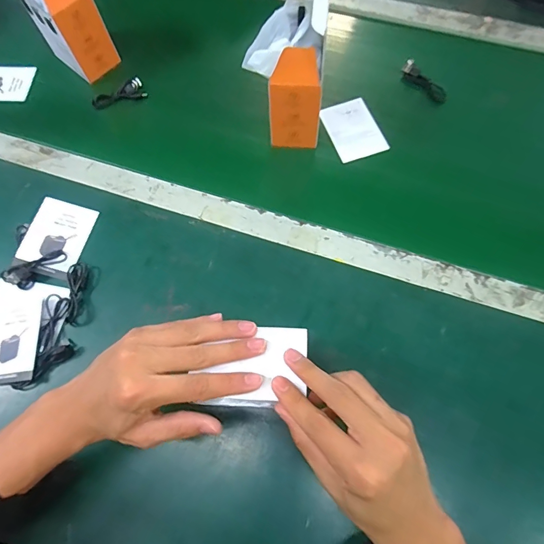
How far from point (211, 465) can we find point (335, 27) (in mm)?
649

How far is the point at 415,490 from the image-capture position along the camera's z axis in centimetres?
27.0

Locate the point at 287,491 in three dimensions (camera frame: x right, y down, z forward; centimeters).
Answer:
(1.5, 21.9, 38.4)

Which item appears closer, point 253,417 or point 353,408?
point 353,408

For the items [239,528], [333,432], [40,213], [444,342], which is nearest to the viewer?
[333,432]

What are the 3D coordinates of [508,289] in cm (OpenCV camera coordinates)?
(27.8, 2.1, 45.2)

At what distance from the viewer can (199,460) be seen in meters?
0.396

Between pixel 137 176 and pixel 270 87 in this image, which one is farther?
pixel 137 176

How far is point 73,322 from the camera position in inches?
17.65

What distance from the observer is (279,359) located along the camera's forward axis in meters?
0.319

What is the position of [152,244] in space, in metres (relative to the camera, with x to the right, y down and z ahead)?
(-0.152, -0.035, 0.487)

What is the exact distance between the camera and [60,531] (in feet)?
1.213

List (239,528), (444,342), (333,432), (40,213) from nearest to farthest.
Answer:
(333,432) < (239,528) < (444,342) < (40,213)

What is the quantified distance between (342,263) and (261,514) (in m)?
0.283

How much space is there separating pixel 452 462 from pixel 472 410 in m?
0.057

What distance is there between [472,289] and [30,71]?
0.716m

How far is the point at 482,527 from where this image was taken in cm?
36.8

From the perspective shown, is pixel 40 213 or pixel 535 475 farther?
pixel 40 213

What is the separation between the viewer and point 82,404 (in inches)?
12.15

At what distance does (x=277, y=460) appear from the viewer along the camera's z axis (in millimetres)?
395

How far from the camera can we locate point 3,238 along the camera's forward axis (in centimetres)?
48.8

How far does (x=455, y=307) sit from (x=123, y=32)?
68.7 cm
